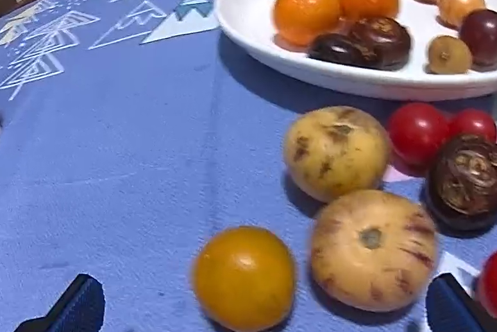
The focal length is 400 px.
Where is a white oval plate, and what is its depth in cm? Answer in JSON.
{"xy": [243, 8], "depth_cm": 29.1}
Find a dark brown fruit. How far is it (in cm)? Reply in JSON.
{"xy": [471, 173], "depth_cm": 14.5}
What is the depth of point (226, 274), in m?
0.12
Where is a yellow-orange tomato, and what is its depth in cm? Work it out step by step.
Position in the image: (243, 274)
Edges: (192, 280), (295, 280)
Span in the image = 295 - 192 = 103 px
True span ≈ 3.4 cm
Depth = focal length * true span / span in the image = 400 * 3.4 / 103 = 13.2 cm
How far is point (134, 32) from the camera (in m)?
0.34
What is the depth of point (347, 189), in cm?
15.2
